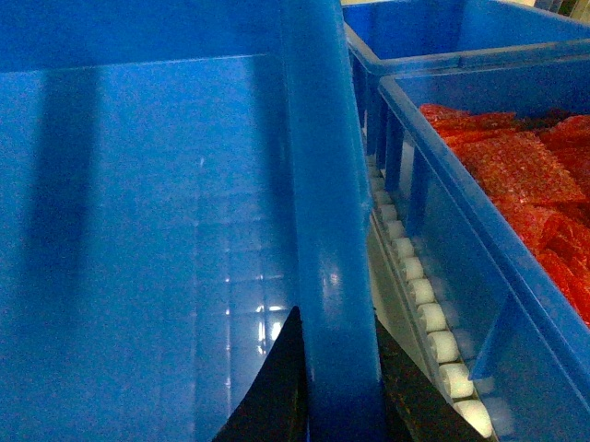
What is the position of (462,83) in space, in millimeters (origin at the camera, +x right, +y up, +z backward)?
(233, 207, -522)

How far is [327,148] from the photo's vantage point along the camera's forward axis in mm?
85

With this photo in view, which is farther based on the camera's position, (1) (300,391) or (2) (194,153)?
(2) (194,153)

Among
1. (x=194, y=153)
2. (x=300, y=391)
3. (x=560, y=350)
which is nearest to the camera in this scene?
(x=300, y=391)

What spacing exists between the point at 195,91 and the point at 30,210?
0.475 ft

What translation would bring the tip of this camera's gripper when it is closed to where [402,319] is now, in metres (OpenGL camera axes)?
(0.106, -0.082, -0.310)

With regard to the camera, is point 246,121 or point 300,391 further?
point 246,121

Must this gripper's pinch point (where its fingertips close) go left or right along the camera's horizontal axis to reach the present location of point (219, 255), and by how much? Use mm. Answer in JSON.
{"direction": "left", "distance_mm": 62}

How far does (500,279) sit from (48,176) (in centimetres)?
31.6

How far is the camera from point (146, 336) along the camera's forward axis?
222 millimetres

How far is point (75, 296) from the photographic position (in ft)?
0.762

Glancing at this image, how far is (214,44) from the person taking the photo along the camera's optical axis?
11.40 inches

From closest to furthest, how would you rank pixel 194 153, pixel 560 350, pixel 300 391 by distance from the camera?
pixel 300 391 < pixel 560 350 < pixel 194 153

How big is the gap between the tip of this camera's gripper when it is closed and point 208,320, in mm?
146

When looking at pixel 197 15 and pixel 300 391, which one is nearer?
pixel 300 391

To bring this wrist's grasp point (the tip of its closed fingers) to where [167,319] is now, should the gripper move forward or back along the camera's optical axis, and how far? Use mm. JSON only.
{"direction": "forward", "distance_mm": 125}

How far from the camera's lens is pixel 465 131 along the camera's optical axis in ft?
1.664

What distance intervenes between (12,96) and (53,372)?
210 mm

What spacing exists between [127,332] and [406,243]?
0.323 meters

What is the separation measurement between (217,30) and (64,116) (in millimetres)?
133

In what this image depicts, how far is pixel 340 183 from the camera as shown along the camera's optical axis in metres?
0.081

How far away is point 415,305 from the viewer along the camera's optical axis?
1.315ft

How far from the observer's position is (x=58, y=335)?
225 mm

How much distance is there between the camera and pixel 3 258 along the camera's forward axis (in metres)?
0.240

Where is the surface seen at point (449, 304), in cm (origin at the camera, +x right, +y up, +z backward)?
(14.5, -7.5, -35.3)

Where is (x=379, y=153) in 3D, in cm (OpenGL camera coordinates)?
(10.2, 9.6, -47.1)

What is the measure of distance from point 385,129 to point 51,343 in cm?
40.5
